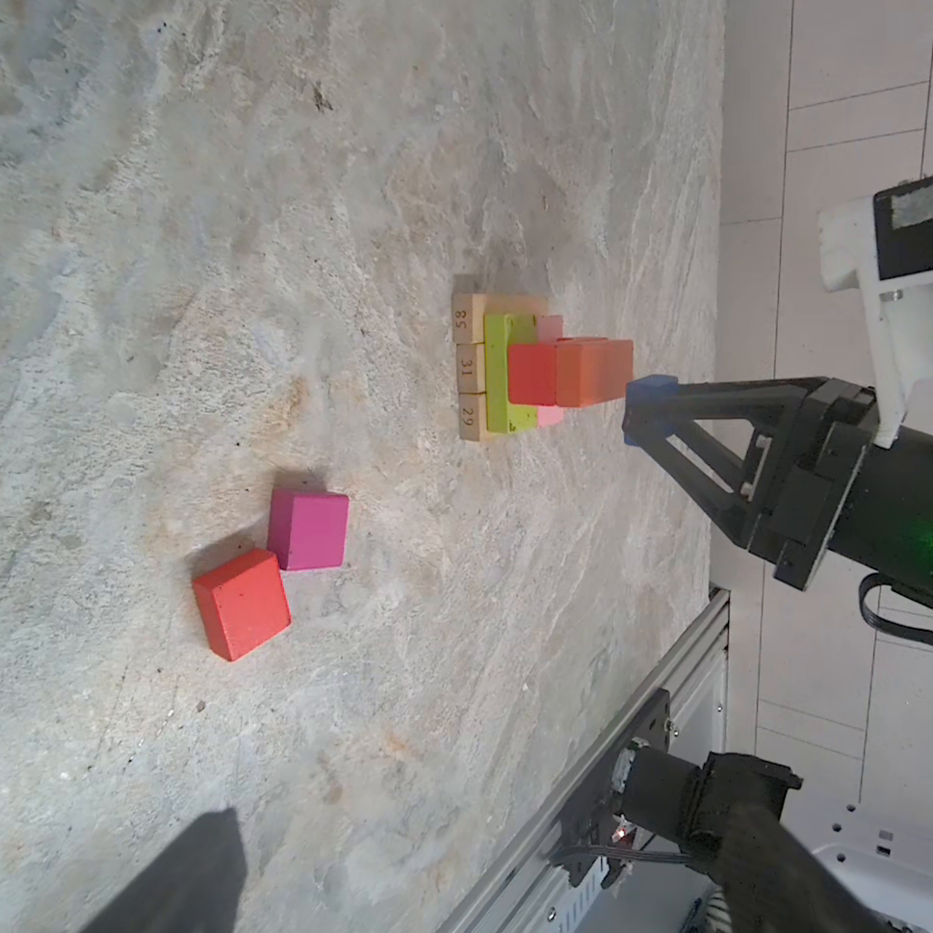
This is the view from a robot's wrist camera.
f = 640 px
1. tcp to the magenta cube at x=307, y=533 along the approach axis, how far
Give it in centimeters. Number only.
17
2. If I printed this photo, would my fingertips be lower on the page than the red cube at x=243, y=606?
yes
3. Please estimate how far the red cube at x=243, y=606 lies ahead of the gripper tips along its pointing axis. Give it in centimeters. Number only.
14
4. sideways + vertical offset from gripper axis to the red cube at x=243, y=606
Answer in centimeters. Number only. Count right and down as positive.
[-9, 7]
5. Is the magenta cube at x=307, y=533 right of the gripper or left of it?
left
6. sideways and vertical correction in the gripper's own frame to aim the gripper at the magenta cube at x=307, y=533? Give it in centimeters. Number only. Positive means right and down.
[-7, 6]
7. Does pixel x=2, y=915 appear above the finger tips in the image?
no
